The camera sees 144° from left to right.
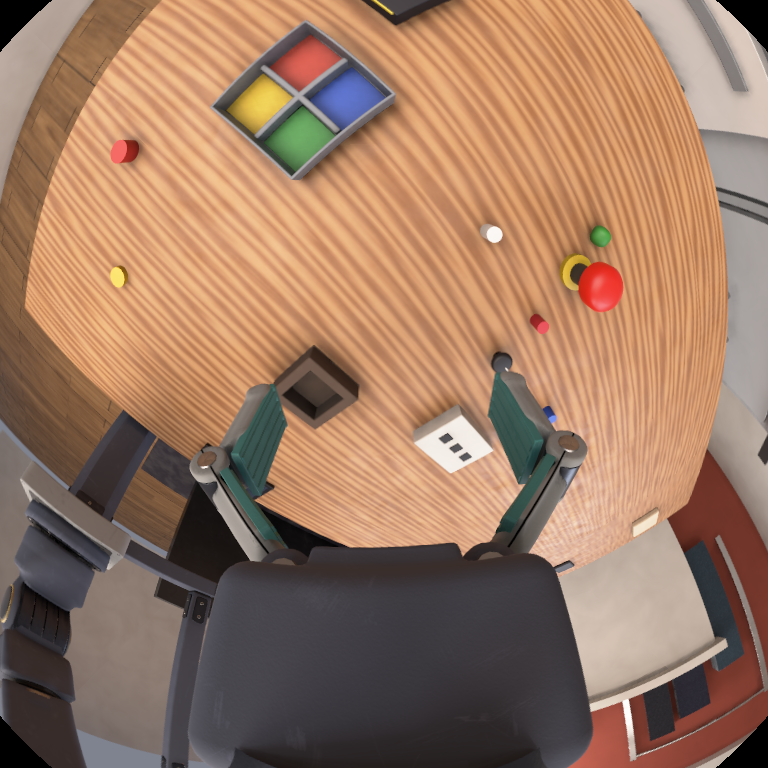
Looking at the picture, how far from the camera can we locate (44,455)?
1815 millimetres

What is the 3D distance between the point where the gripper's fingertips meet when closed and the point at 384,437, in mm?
318

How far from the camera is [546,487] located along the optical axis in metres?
0.076

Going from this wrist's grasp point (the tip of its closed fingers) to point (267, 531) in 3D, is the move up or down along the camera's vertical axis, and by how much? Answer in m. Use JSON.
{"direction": "down", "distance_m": 0.033}

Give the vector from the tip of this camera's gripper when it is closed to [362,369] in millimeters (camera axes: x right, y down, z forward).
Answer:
(-27, -25, 238)

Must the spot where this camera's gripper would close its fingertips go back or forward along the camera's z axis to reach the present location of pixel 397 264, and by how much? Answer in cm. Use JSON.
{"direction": "forward", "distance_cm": 16.2}

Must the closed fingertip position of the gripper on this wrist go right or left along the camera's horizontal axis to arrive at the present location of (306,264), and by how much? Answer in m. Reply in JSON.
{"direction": "left", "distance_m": 0.081}

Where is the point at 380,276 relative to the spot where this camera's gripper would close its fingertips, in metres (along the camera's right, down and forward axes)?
(-0.004, -0.119, 0.169)

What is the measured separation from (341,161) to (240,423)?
257 millimetres

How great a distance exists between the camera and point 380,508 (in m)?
0.569

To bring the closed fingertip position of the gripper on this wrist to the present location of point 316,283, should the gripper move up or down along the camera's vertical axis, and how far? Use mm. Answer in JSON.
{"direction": "up", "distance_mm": 113}

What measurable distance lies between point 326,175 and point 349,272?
0.343 feet

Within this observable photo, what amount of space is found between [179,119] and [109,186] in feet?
0.414

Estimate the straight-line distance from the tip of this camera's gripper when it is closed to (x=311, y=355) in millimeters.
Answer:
216

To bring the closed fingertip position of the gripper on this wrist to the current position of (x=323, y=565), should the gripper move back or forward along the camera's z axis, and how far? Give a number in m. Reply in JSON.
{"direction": "back", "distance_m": 0.082}

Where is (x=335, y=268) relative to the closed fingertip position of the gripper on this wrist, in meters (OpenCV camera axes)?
(-0.051, -0.126, 0.163)

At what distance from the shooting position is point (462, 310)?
32.9 cm

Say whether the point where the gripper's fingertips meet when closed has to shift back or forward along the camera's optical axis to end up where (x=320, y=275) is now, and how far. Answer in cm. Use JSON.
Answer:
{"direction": "forward", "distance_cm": 16.6}

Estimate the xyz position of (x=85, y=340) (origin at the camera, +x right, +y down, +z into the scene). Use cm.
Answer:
(-48.6, -7.1, 32.5)

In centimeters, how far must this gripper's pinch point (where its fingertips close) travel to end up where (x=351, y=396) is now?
22.8
